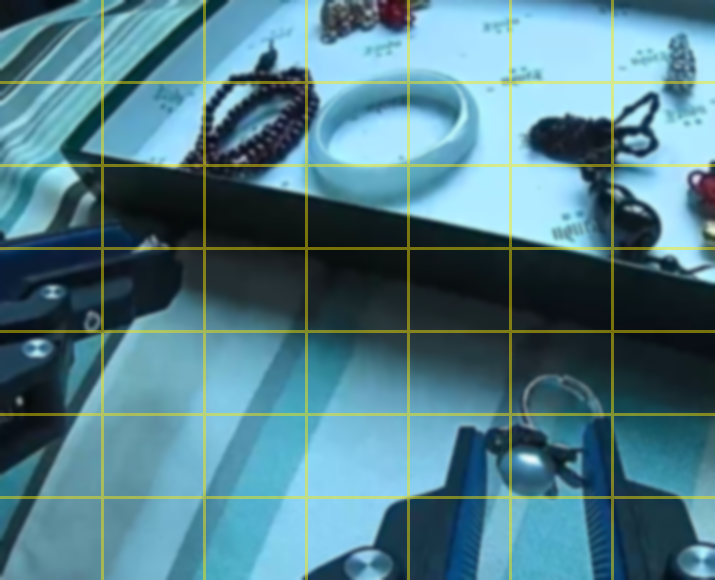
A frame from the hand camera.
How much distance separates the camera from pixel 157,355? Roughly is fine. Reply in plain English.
The estimated depth of pixel 157,355 from the camera is 22 centimeters.
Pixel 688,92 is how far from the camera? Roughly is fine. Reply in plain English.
In this image, the depth of pixel 688,92 is roughly 22 centimeters.
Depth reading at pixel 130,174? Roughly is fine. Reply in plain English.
Looking through the camera, pixel 130,174 is about 24 centimeters away.
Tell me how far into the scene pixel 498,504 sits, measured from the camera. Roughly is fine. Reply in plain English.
Pixel 498,504 sits 16 centimeters from the camera.
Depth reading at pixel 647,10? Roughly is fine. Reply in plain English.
Seen from the camera, pixel 647,10 lies at a depth of 27 centimeters.
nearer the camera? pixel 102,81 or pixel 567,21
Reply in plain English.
Looking at pixel 102,81 and pixel 567,21, the camera sits closer to pixel 567,21.
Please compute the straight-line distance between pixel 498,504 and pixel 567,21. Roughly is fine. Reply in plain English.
Pixel 567,21 lies at a distance from pixel 498,504 of about 23 centimeters.
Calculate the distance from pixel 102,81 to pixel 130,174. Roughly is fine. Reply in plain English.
From pixel 102,81 to pixel 130,174 it is 18 centimeters.
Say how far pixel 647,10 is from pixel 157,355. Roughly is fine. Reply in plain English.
The straight-line distance between pixel 647,10 and pixel 157,355 is 27 centimeters.
